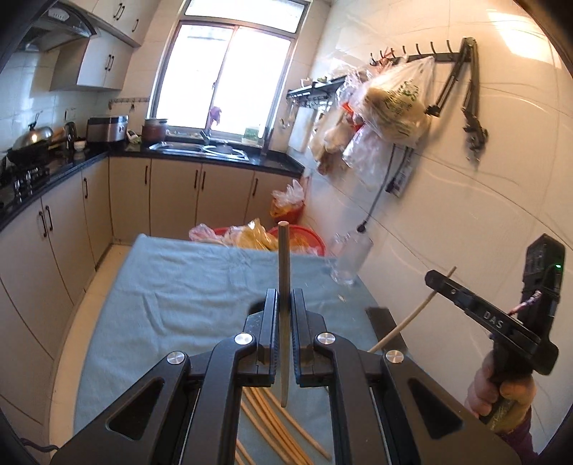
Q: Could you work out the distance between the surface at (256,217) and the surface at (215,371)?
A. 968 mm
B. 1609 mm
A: B.
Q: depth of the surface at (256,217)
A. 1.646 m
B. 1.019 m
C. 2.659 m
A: A.
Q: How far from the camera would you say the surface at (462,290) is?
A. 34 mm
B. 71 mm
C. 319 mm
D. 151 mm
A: D.
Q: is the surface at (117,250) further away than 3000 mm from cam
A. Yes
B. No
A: B.
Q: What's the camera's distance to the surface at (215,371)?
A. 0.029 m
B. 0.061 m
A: B.
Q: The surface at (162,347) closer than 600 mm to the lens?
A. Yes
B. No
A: A.
